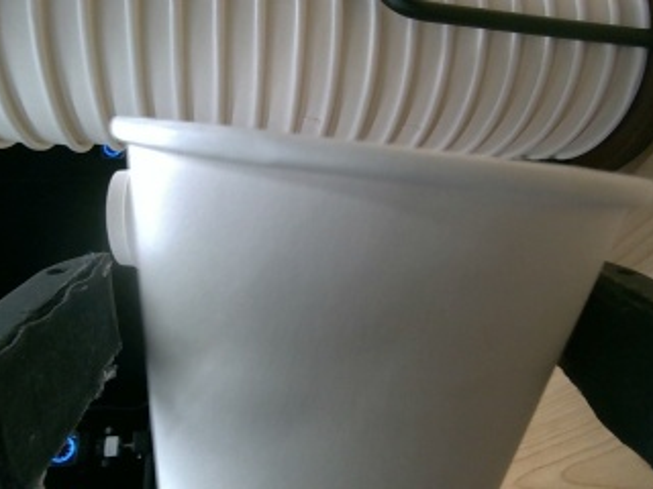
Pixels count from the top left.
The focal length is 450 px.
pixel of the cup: column 352, row 337
